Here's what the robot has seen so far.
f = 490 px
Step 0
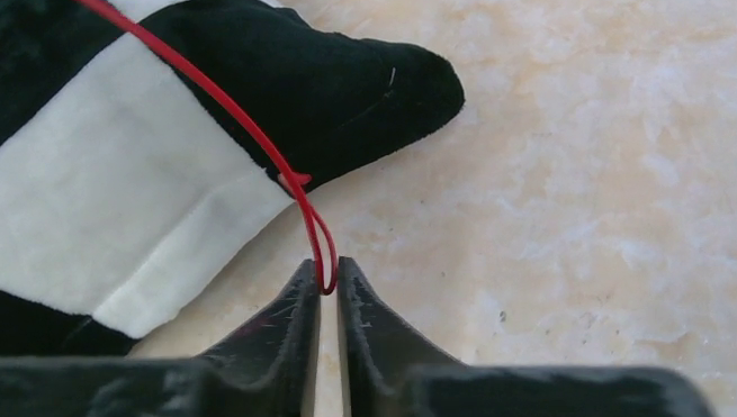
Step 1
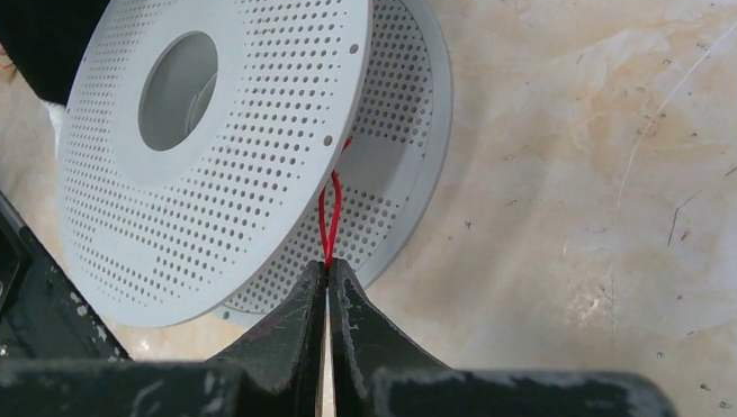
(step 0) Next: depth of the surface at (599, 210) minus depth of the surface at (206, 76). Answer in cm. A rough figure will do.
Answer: 6
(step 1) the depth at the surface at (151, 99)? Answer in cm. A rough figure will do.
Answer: 22
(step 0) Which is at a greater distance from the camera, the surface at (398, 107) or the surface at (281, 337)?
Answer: surface at (398, 107)
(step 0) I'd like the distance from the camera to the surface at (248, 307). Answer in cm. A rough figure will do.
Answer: 35
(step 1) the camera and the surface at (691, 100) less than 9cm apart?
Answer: no
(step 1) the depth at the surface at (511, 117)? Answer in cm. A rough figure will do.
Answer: 19
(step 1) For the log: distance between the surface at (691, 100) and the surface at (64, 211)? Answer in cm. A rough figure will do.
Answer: 27
